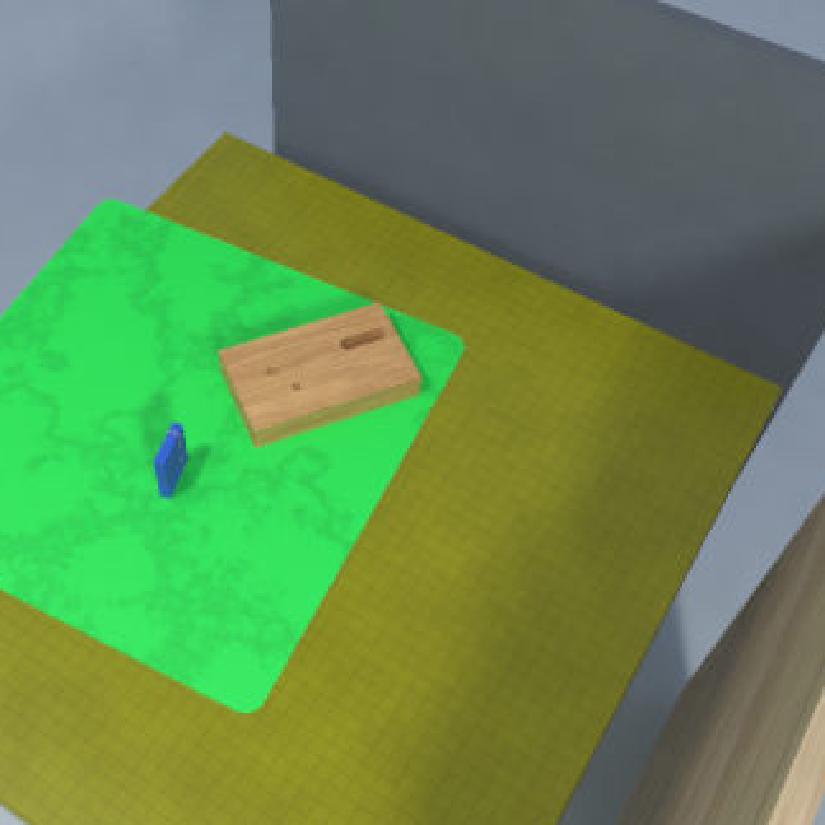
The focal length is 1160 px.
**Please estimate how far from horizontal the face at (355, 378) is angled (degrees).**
Around 0°.

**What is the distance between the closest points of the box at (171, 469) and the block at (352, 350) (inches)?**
Around 2.4 inches.

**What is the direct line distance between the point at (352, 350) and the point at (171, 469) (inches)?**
Around 8.2 inches.

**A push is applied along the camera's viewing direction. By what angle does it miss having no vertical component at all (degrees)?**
Around 55°.

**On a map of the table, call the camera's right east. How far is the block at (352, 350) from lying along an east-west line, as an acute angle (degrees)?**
Around 24°.

